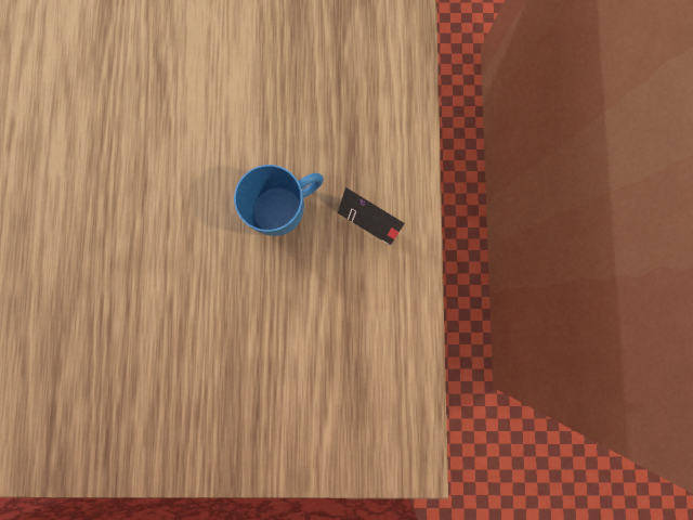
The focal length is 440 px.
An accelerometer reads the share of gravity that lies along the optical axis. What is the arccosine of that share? 7 deg
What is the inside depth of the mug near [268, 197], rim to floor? 0.06 metres
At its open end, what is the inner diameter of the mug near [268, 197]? 0.07 metres
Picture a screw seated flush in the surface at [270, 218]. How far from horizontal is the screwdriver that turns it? 90 deg
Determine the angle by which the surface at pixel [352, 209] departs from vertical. 18 deg
